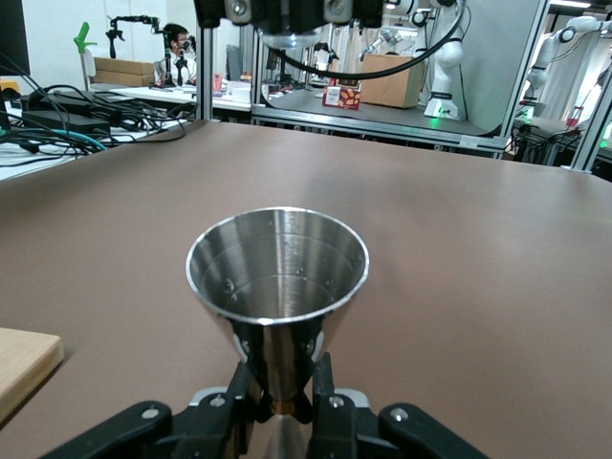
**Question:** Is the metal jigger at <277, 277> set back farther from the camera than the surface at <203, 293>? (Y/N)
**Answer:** Y

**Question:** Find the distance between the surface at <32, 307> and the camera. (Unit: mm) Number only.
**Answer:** 284

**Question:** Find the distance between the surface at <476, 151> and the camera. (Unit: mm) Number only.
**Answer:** 1732

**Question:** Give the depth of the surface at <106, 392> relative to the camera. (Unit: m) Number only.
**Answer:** 0.221

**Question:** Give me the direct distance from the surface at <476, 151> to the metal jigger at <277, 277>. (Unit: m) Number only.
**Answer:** 1.834

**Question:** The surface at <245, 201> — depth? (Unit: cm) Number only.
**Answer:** 55.4

